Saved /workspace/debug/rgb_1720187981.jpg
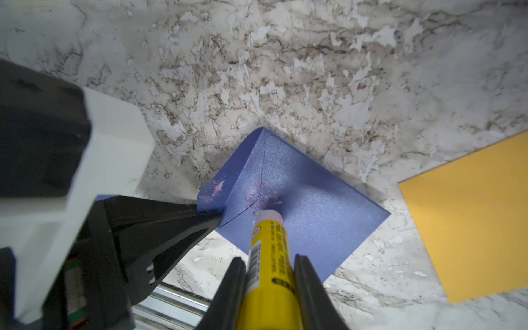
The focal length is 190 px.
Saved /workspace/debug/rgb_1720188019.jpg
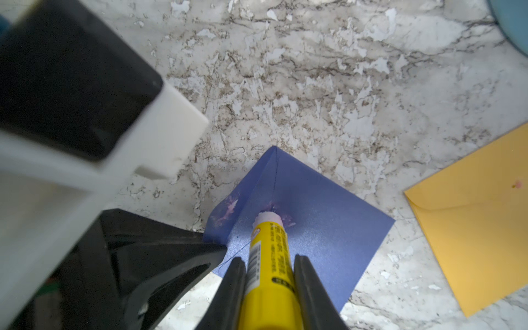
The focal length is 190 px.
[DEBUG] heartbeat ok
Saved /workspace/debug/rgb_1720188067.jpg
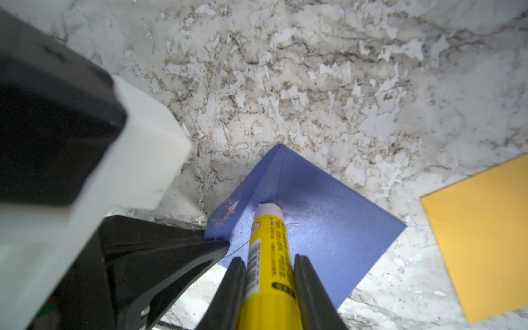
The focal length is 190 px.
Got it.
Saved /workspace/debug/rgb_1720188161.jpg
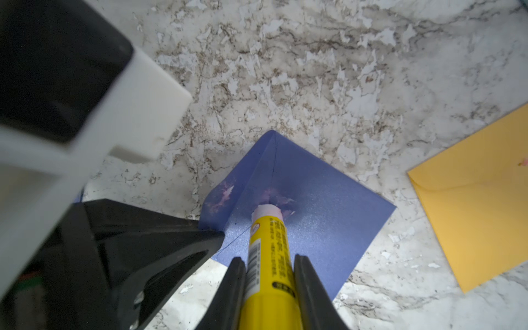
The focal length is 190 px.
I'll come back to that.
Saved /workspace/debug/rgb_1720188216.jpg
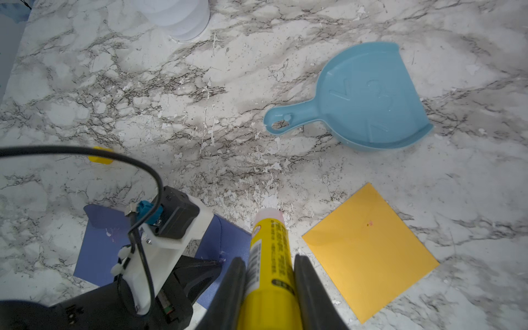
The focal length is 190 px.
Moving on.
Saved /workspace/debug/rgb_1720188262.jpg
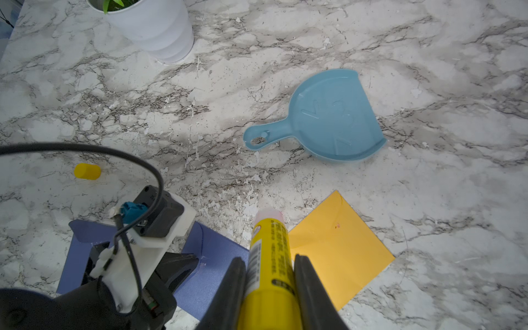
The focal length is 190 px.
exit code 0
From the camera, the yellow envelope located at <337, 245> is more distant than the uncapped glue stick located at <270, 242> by 168 millimeters.
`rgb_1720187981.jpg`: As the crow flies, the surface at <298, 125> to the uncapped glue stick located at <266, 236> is 83 millimeters.
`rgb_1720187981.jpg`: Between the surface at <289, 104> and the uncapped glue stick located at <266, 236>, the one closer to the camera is the uncapped glue stick located at <266, 236>.
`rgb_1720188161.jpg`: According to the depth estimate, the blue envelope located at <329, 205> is 142 millimeters from the camera.
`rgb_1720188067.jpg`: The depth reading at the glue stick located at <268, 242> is 86 millimeters.
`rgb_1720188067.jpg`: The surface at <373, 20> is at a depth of 117 millimeters.
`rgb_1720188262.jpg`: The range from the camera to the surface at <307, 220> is 270 millimeters.
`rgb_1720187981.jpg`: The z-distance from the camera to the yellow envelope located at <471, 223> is 134 millimeters.
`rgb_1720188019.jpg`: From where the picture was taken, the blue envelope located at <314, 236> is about 142 millimeters away.
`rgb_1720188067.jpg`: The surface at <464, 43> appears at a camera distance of 114 millimeters.
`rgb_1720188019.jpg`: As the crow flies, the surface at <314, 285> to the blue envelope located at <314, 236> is 84 millimeters.
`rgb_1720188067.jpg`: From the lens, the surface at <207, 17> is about 127 millimeters away.
